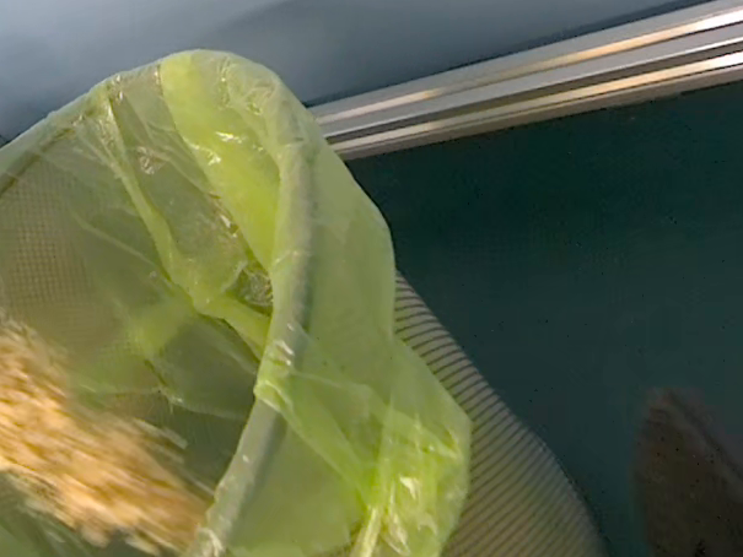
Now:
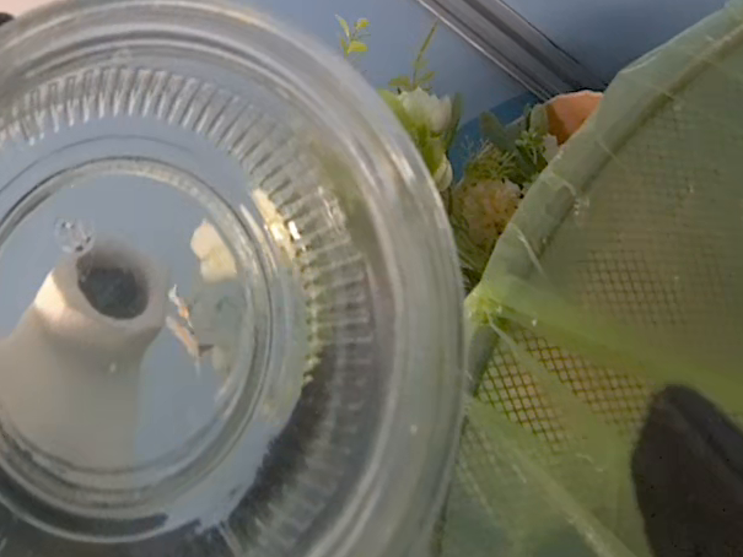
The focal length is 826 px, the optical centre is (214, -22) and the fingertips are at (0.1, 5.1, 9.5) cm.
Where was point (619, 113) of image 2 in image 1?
out of view
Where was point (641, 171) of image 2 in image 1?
out of view
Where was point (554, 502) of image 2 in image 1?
out of view
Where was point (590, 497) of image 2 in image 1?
out of view
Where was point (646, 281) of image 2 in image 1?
[1, 305]
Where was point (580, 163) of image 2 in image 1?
out of view
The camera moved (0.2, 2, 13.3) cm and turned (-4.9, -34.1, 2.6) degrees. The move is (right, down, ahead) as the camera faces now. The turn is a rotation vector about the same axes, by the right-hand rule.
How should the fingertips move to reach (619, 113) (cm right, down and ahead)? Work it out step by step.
In image 1: out of view, so can't triangulate
Estimated depth ≈ 29.1 cm
Right of the camera ≈ 14.3 cm
Down from the camera ≈ 4.5 cm
From the fingertips = (right, down, depth) - fingertips = (14.3, 4.5, 29.1) - (0.1, 5.1, 9.5) = (14.2, -0.6, 19.6) cm
Between the fingers? no
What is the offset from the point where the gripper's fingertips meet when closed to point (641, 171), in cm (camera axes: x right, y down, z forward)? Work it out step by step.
In image 1: out of view, so can't triangulate
Estimated depth ≈ 29.0 cm
Right of the camera ≈ 15.0 cm
Down from the camera ≈ 6.4 cm
From the fingertips = (right, down, depth) - fingertips = (15.0, 6.4, 29.0) - (0.1, 5.1, 9.5) = (14.9, 1.3, 19.5) cm
Between the fingers? no
